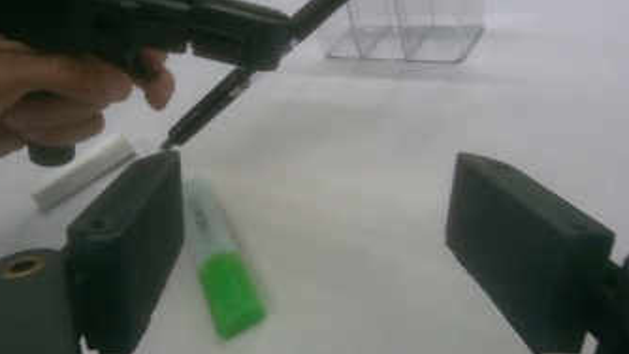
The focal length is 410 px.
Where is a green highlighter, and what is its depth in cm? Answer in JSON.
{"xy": [232, 298], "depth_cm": 19.7}
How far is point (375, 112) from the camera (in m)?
0.295
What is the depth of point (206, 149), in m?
0.333
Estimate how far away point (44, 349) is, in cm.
4.8
